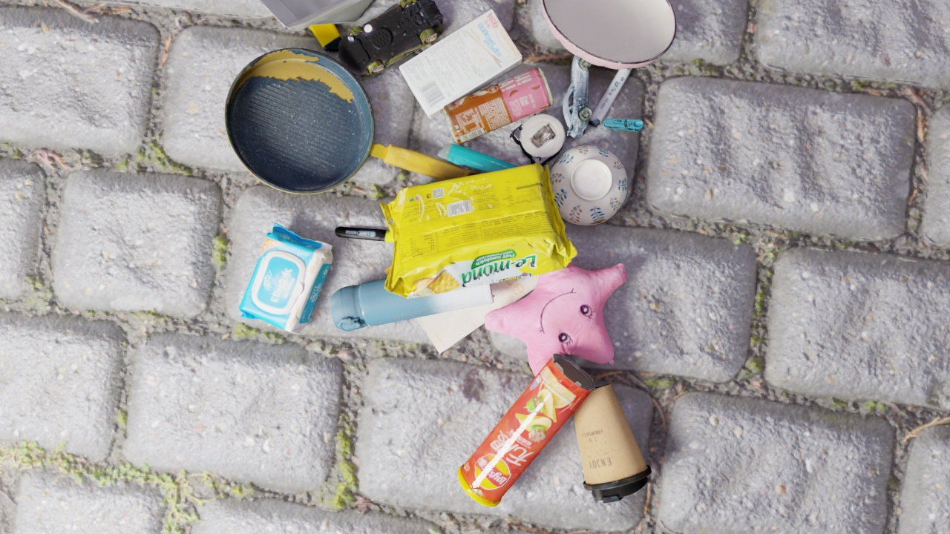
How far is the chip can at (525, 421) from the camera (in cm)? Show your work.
Opposite edges: (577, 366), (469, 496)
Actual size across the line of sight ≈ 22.4 cm
Size in pixels = √((577 - 469)² + (496 - 366)²) = 169 px
Focal length ≈ 680 px
Distance = focal length · actual size / size in pixels = 680 · 22.4 / 169 = 90.1 cm
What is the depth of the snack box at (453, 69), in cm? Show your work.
Opposite edges: (413, 93), (508, 34)
Actual size across the line of sight ≈ 15.9 cm
Size in pixels = √((508 - 413)² + (93 - 34)²) = 112 px
Distance = focal length · actual size / size in pixels = 680 · 15.9 / 112 = 96.5 cm
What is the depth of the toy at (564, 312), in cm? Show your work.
Opposite edges: (485, 326), (624, 267)
Actual size across the line of sight ≈ 20.6 cm
Size in pixels = √((624 - 485)² + (326 - 267)²) = 151 px
Distance = focal length · actual size / size in pixels = 680 · 20.6 / 151 = 92.8 cm
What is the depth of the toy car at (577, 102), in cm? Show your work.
Opposite edges: (575, 56), (578, 137)
Actual size across the line of sight ≈ 11.3 cm
Size in pixels = √((578 - 575)² + (137 - 56)²) = 81 px
Distance = focal length · actual size / size in pixels = 680 · 11.3 / 81 = 94.9 cm
